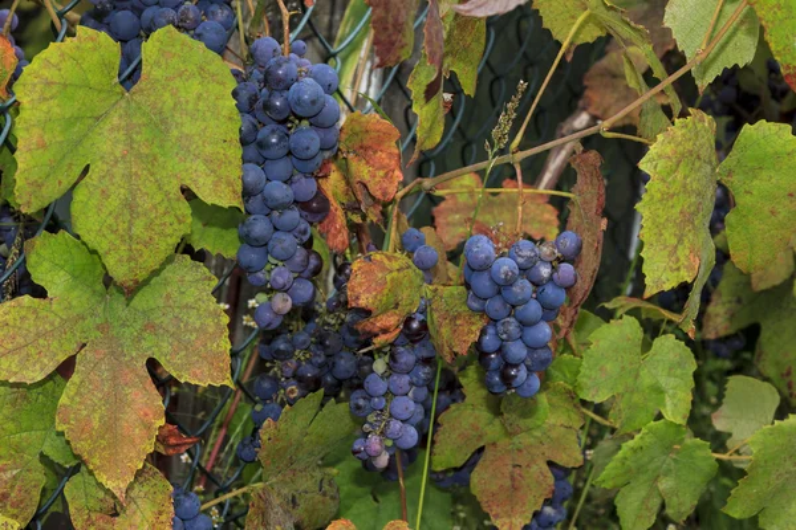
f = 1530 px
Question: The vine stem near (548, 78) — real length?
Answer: 89 mm end to end.

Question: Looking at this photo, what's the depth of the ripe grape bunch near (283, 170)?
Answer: It's roughly 797 mm from the lens.

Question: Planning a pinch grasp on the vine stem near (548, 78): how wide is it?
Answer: roughly 3 mm

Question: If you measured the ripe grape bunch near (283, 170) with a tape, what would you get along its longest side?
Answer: around 149 mm

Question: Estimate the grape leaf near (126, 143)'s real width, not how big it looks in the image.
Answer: It measures about 120 mm.

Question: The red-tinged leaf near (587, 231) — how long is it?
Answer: I'd say 106 mm.

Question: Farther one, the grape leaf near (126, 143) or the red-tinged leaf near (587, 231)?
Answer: The red-tinged leaf is more distant.

